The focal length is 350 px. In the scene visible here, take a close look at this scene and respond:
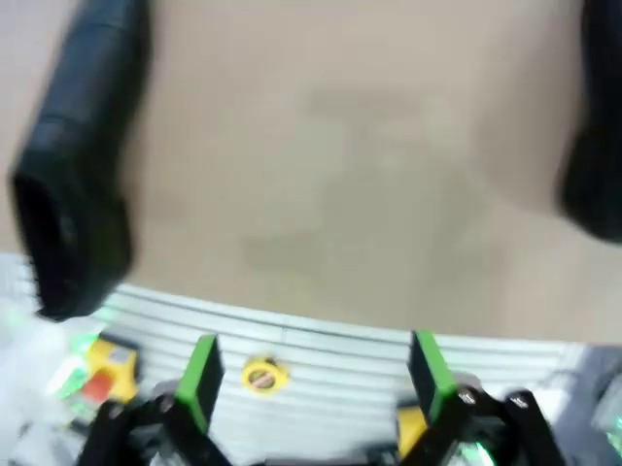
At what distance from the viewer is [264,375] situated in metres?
0.471

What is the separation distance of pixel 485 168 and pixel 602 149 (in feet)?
0.323

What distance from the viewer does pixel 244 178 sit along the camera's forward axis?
0.858 ft

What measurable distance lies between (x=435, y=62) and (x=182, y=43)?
7.51 inches

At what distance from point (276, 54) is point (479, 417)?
0.247 metres

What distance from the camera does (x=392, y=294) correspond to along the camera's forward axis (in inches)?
11.47

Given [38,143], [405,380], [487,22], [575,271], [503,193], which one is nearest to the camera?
[38,143]

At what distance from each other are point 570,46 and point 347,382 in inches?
19.85

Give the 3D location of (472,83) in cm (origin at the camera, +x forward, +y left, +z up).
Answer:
(23.1, -12.3, 11.9)

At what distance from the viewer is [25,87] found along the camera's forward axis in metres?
0.232

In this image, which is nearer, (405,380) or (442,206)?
(442,206)

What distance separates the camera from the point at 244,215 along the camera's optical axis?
0.890ft

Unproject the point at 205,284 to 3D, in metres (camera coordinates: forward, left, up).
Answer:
(0.293, 0.091, -0.038)

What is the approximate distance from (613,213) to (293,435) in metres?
0.558

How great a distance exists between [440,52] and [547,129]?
112 mm

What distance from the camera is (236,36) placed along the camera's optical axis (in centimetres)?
22.5

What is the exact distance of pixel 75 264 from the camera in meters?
0.198

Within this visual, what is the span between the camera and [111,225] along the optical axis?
22.7cm

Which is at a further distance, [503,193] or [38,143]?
[503,193]

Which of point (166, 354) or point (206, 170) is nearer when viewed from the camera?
point (206, 170)

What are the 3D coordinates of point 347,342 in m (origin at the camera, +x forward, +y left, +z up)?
(0.471, -0.049, -0.140)

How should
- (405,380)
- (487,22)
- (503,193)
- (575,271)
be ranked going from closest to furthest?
1. (487,22)
2. (503,193)
3. (575,271)
4. (405,380)

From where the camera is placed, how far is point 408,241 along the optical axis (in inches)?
10.83
